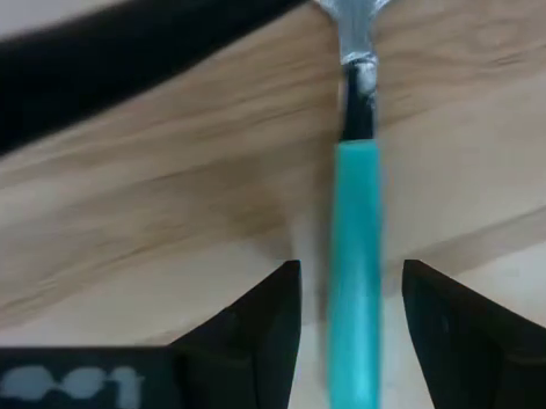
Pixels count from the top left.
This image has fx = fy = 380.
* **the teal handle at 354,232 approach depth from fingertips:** 7 millimetres
